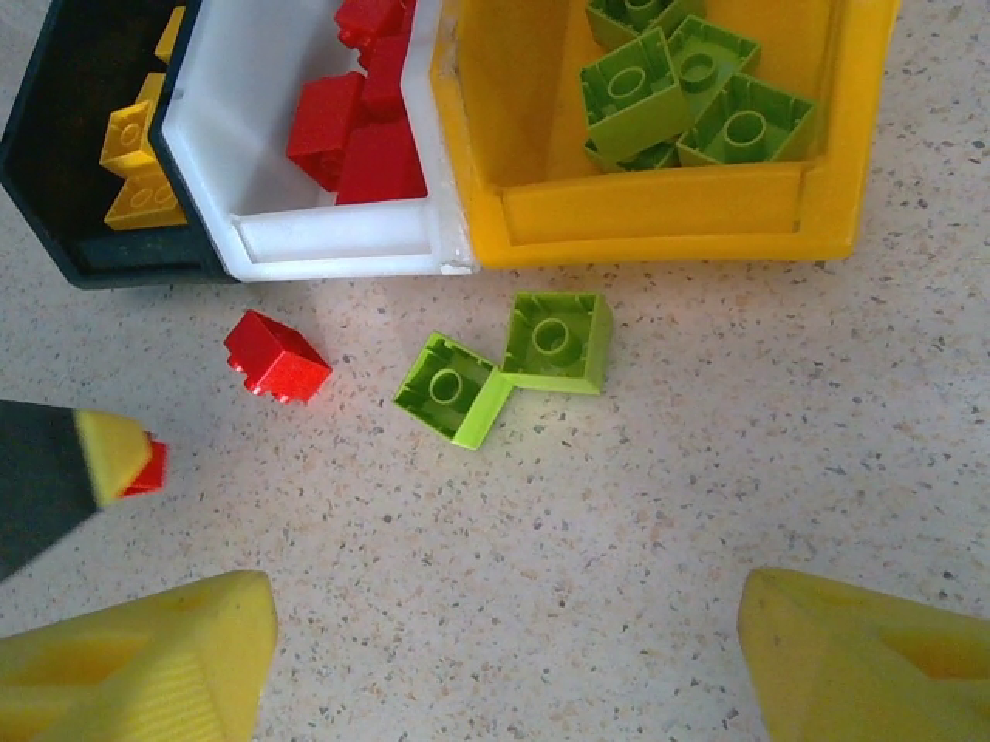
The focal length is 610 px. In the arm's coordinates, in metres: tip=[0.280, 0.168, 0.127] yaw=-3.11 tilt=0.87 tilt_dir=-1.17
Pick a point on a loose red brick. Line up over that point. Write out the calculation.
Loose red brick: pixel (276, 357)
Going straight down, the gripper lands at: (647, 593)
Offset right in the picture ≈ -0.134 m
Offset up in the picture ≈ 0.089 m
Picture right, in the arm's axes = (cos(yaw), sin(yaw)) = (cos(-3.11), sin(-3.11)) = (-1.000, -0.032)
Picture up, in the arm's axes = (-sin(yaw), cos(yaw)) = (0.032, -1.000)
Move = offset right × picture right + offset up × picture up = -0.134 × (-1.000, -0.032) + 0.089 × (0.032, -1.000) = (0.137, -0.085) m
Target = tip + move = (0.280, 0.168) + (0.137, -0.085) = (0.417, 0.083) m
Distance to move = √(0.137² + (-0.085)²) = 0.161 m
Already lined up (within 0.02 m)? 0.161 ≥ 0.02, so no
